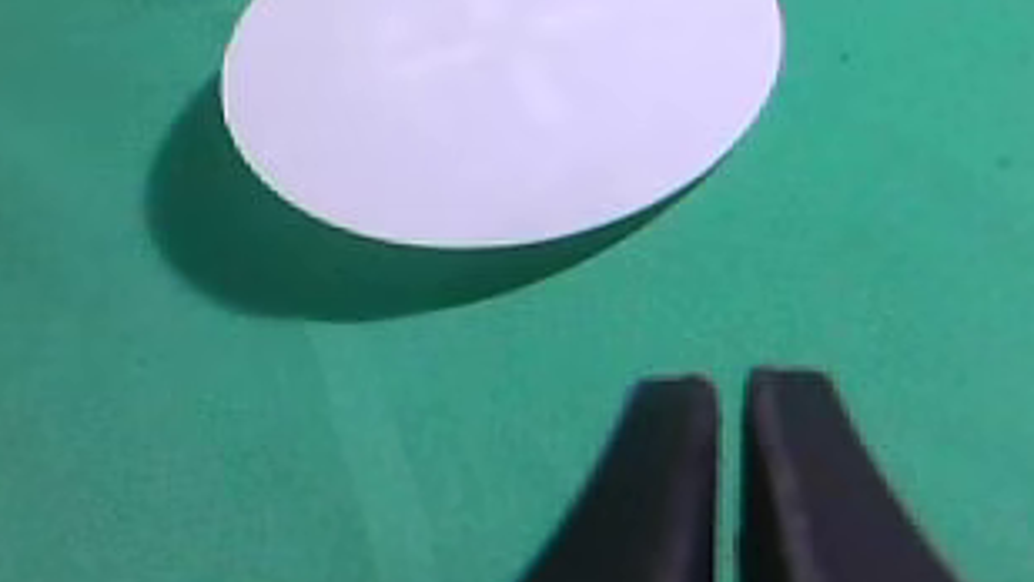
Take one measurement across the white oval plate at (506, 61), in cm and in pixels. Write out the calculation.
Real size ≈ 11.9 cm
Edge pixels: (221, 99), (785, 28)
Size in the image = sqrt((785 - 221)^2 + (99 - 28)^2) = 568 px
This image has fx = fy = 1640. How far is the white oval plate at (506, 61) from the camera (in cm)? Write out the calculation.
Depth = focal length * real size / size in the image = 1640 * 11.9 / 568 = 34.4 cm
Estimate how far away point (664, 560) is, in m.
0.089
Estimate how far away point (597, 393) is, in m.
0.285
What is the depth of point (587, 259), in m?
0.310
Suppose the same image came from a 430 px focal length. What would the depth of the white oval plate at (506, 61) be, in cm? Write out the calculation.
Depth = focal length * real size / size in the image = 430 * 11.9 / 568 = 9.0 cm
